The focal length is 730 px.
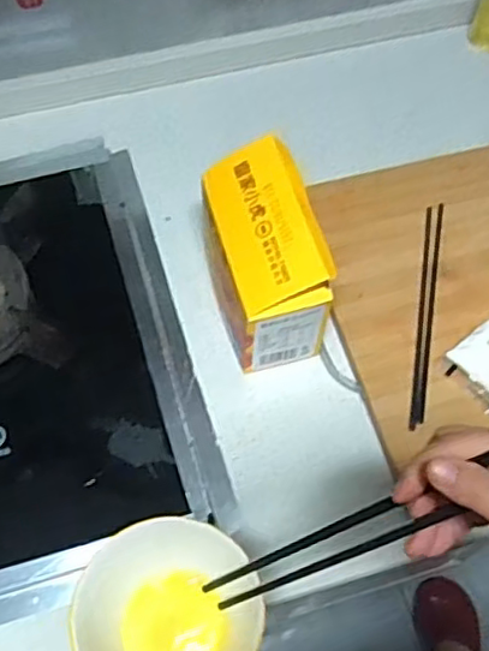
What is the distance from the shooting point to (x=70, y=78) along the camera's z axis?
2.716 ft

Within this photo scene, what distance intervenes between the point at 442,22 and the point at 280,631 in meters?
0.99

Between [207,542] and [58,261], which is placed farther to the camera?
[58,261]

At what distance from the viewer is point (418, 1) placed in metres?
0.88

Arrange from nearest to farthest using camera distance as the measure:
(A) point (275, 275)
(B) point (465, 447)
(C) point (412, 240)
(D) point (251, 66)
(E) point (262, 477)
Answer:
1. (B) point (465, 447)
2. (A) point (275, 275)
3. (E) point (262, 477)
4. (C) point (412, 240)
5. (D) point (251, 66)

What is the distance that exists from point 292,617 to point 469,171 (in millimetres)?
856

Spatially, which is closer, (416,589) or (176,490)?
(176,490)

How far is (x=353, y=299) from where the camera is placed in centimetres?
70.5

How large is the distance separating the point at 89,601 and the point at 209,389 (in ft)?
0.82

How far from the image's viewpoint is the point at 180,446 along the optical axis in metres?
0.65

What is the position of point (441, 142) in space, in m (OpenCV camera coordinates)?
(0.228, -0.211, 0.844)

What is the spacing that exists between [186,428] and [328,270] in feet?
0.65

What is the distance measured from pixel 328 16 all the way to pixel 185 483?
0.57 m

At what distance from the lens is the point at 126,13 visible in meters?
0.78

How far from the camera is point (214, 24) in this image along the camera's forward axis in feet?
2.67

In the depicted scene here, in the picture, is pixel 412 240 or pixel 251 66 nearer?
pixel 412 240

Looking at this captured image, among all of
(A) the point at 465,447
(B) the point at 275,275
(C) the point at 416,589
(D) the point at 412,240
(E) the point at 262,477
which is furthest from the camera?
(C) the point at 416,589

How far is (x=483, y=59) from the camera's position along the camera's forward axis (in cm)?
89.7

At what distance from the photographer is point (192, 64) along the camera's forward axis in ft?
2.76

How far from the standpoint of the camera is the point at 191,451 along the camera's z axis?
25.43 inches

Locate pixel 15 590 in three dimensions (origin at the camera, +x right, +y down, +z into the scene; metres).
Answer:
(-0.189, 0.218, 0.597)

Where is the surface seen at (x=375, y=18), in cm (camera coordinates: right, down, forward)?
(15.9, -37.1, 88.8)

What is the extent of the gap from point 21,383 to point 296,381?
0.26m
